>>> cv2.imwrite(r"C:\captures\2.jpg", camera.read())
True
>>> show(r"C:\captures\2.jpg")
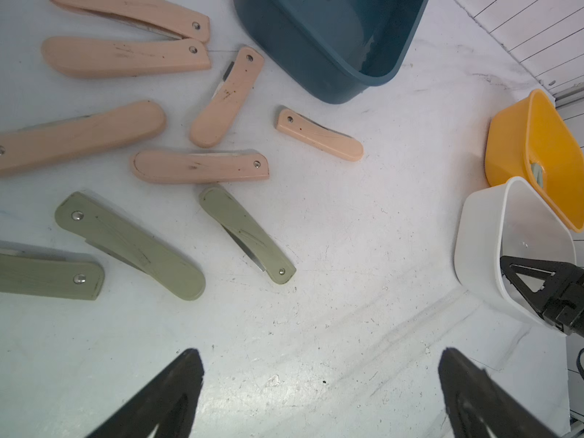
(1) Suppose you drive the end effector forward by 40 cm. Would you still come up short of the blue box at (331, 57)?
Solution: no
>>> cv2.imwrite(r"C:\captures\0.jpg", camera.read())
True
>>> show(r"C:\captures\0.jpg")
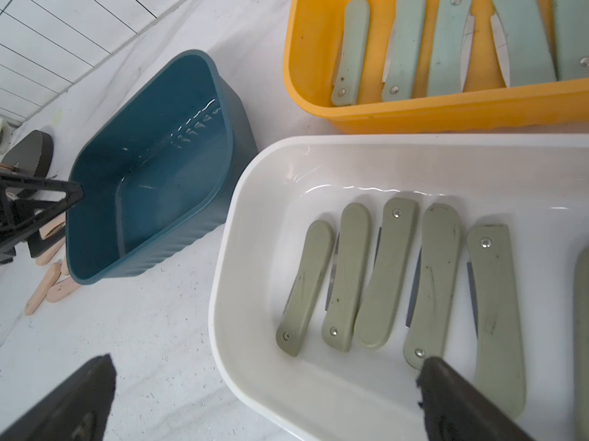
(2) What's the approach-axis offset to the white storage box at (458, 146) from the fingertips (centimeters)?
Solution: Around 9.5 cm forward.
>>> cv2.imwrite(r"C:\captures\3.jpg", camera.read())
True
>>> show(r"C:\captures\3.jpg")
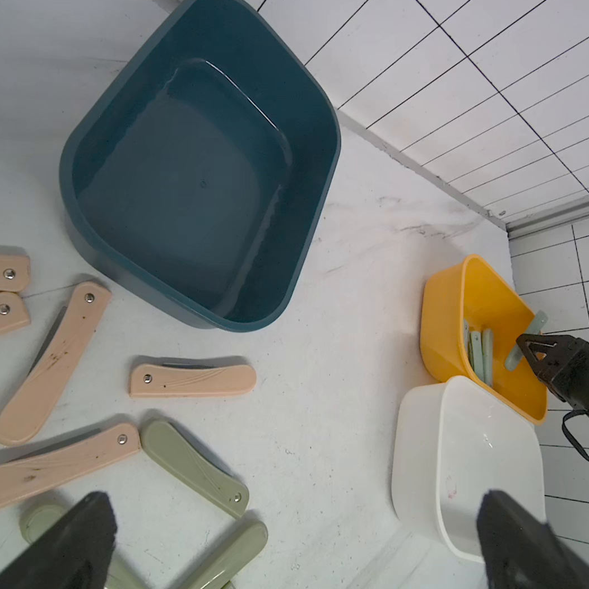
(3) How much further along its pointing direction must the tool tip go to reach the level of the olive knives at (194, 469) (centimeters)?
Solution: That'd be 12.4 cm.
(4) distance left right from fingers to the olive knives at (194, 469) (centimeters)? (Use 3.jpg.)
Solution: Maybe 6.5 cm to the left.
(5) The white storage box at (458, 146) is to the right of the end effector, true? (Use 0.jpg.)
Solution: yes
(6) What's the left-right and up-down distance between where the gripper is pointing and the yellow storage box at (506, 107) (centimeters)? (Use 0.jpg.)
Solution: 12.6 cm to the right and 5.4 cm up should do it.
